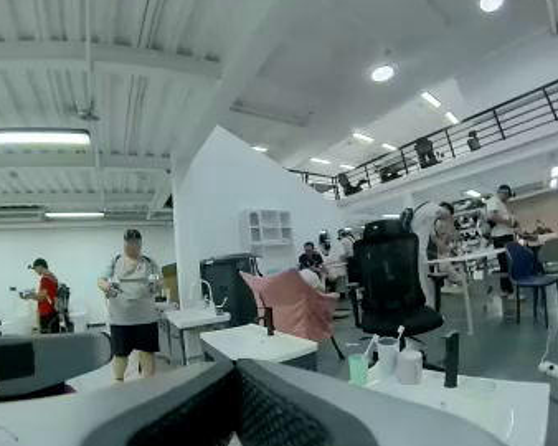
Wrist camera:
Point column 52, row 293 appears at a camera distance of nine feet.
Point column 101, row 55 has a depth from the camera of four feet.
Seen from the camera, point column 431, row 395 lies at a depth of two feet.
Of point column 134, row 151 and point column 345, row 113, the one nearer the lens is point column 134, row 151.
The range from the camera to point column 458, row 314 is nine feet.
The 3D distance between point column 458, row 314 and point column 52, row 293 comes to eighteen feet.
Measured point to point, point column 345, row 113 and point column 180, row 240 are twenty-three feet apart.
